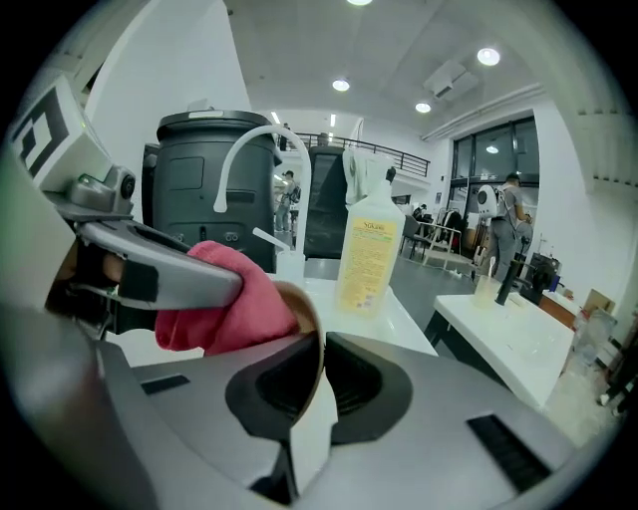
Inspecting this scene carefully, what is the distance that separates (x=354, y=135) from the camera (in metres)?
4.686

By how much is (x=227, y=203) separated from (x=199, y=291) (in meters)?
0.578

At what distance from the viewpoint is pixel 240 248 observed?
1.936ft

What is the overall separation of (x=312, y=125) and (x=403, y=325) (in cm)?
646.9

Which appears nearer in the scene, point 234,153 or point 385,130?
point 234,153

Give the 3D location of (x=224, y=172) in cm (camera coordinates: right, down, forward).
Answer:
(-21.2, -18.6, 27.0)

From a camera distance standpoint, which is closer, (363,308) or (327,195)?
(363,308)

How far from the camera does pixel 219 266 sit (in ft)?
0.303

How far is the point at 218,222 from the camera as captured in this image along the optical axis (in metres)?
0.522

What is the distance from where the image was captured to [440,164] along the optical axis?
4.309m

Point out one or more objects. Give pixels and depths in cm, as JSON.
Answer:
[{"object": "bowl", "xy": [300, 309], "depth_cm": 12.1}]

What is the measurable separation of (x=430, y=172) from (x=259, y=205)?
7.074m

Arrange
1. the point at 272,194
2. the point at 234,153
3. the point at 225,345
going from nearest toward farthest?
the point at 225,345 < the point at 234,153 < the point at 272,194

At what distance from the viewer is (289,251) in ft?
0.946

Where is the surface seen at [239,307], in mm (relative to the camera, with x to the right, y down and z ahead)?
(-60, 36, 99)

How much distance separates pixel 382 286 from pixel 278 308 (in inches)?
7.88

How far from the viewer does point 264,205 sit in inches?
23.50

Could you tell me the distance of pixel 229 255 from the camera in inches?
4.01
